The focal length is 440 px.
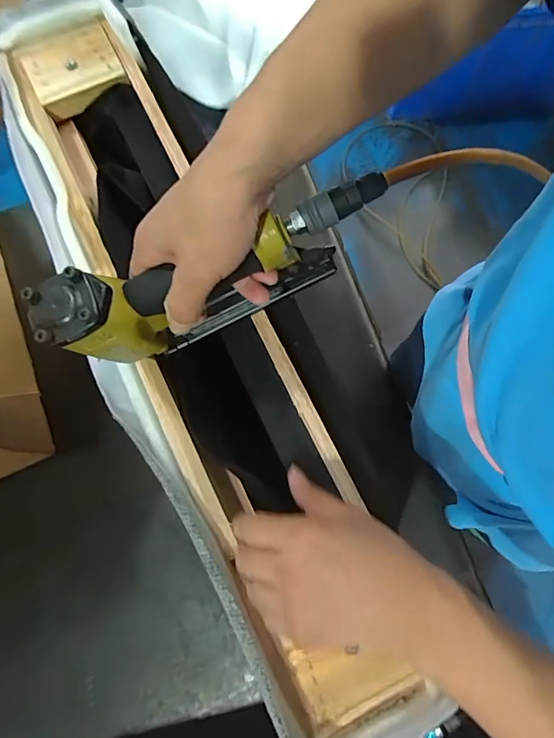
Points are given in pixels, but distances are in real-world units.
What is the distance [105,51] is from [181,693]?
2.997ft

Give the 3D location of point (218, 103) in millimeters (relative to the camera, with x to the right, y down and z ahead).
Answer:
(-178, -902, 1533)

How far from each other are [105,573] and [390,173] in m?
0.806

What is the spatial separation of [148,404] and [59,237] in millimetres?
184

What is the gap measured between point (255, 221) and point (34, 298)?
15.1cm

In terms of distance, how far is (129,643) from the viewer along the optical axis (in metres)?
0.797

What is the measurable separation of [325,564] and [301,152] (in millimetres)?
257

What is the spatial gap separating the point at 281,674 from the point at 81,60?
0.604 metres

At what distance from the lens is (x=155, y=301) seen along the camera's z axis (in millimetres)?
328

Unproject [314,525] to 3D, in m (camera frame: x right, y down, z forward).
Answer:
(0.029, 0.105, 0.297)

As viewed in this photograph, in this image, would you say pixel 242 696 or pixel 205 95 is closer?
pixel 242 696

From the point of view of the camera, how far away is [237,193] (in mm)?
264

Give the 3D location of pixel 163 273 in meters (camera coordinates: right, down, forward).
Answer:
(-0.073, -0.066, 0.319)

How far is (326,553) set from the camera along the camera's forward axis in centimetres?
28.2

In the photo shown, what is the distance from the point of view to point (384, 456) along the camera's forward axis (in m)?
0.840

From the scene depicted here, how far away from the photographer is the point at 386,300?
1.392 m

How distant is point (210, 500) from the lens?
1.218 feet

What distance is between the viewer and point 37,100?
48.6 cm

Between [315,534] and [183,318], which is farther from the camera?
[183,318]

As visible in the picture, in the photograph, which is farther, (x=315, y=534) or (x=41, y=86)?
(x=41, y=86)

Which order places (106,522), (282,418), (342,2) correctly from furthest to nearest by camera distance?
(106,522), (282,418), (342,2)

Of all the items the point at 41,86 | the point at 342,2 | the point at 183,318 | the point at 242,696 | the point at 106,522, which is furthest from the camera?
the point at 106,522

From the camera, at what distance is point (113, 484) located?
0.884m
